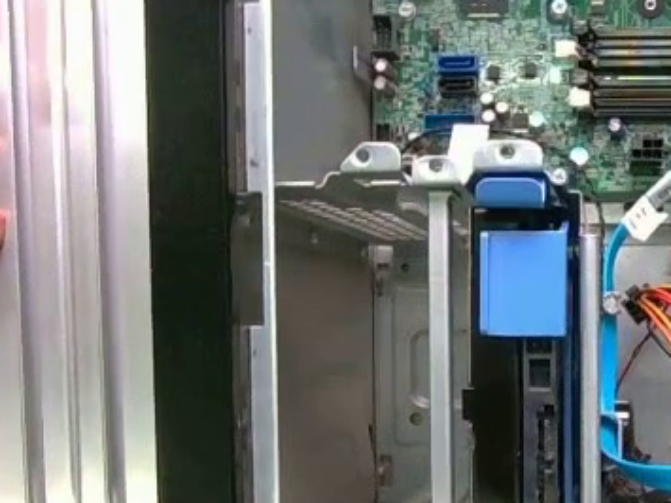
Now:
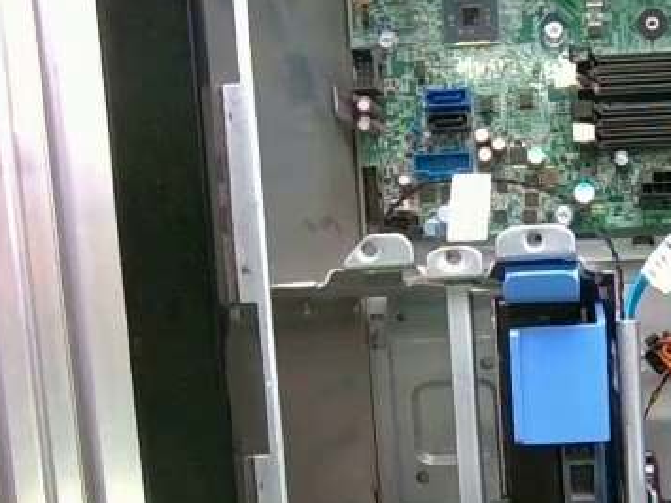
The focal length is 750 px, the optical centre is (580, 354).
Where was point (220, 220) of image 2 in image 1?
[234, 120]
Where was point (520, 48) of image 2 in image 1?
[528, 22]
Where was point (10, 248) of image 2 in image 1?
[54, 187]
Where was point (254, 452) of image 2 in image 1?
[250, 323]
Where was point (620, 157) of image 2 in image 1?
[613, 124]
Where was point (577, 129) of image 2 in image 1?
[573, 95]
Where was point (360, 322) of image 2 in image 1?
[366, 267]
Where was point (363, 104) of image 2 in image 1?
[380, 65]
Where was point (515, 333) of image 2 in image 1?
[485, 235]
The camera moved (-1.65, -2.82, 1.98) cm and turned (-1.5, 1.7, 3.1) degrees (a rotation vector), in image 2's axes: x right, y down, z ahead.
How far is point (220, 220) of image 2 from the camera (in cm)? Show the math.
In image 1: (234, 120)
Lens distortion: small
Without the rotation = (234, 120) rotated by (1.5, -1.7, -3.1) degrees = (191, 115)
Shift in y = 115 − 220 = -105 px
Pixels from centre = 115 − 354 = -239 px
Depth = (focal length × move down − pixels from centre × move ahead) ÷ shift = (750 × (-2.82) − (-239) × 1.98) ÷ (-105) = (-2115 − (-473.22)) ÷ (-105) = -1641.78 ÷ (-105) = 15.6 cm
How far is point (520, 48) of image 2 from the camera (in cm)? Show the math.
In image 1: (528, 22)
Lens distortion: small
Without the rotation = (528, 22) rotated by (1.5, -1.7, -3.1) degrees = (486, 1)
Shift in y = 1 − 48 = -47 px
Pixels from centre = 1 − 354 = -353 px
Depth = (focal length × move down − pixels from centre × move ahead) ÷ shift = (750 × (-2.82) − (-353) × 1.98) ÷ (-47) = (-2115 − (-698.94)) ÷ (-47) = -1416.06 ÷ (-47) = 30.1 cm
